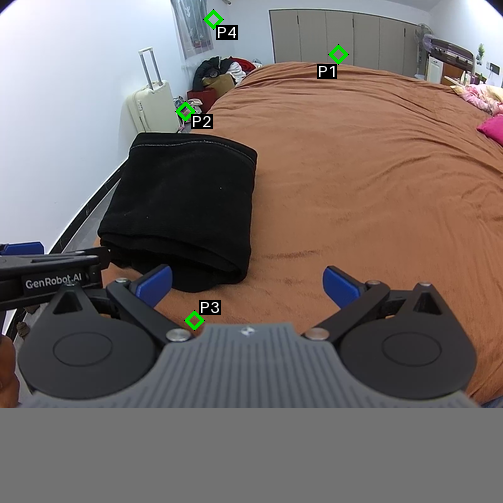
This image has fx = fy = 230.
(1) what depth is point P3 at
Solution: 0.31 metres.
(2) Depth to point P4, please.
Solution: 2.37 metres.
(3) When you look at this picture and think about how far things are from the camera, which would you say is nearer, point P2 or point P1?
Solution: Point P2.
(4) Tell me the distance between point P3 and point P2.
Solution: 2.18 metres.
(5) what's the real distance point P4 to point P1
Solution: 1.95 metres.
